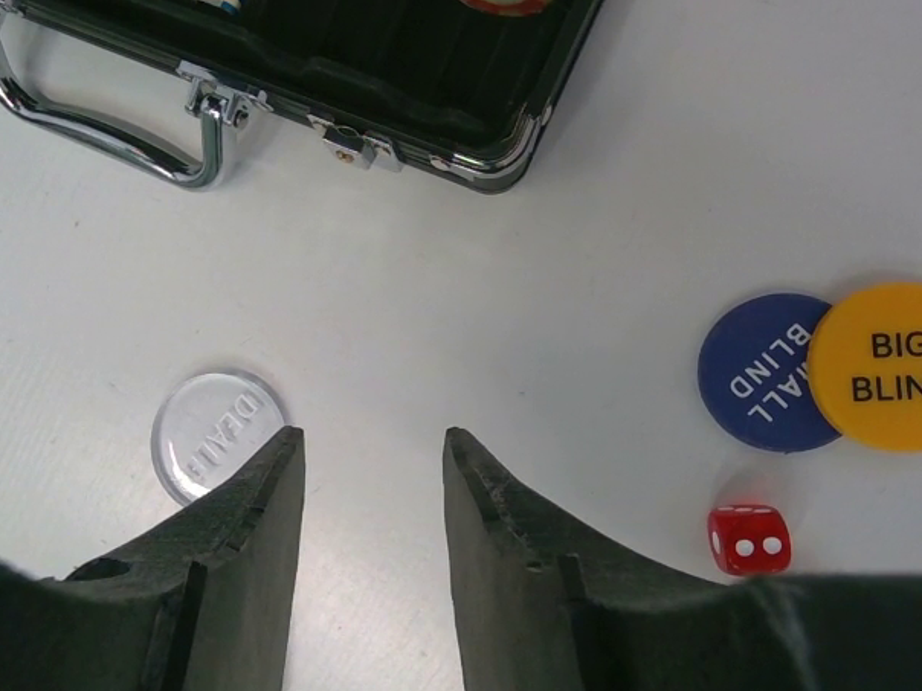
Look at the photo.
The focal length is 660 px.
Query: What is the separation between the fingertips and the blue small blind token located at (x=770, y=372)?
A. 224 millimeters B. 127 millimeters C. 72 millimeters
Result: B. 127 millimeters
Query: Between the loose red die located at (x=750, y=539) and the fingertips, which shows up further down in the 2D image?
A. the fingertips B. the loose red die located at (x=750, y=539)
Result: B. the loose red die located at (x=750, y=539)
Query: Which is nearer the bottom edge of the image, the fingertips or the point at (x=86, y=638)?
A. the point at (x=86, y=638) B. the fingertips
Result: A. the point at (x=86, y=638)
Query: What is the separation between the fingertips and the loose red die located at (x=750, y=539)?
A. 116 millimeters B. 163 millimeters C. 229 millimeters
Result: A. 116 millimeters
